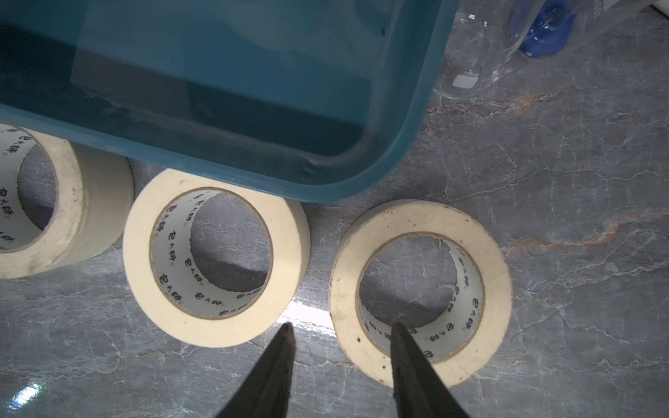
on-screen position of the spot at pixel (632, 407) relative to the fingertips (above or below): below
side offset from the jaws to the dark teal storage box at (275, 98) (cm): 5.0 left
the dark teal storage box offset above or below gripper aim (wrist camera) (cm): 7.5 up
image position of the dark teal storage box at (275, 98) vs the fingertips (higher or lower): higher
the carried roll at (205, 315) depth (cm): 15.4
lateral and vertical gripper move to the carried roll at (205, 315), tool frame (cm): 8.8 left, 4.2 down
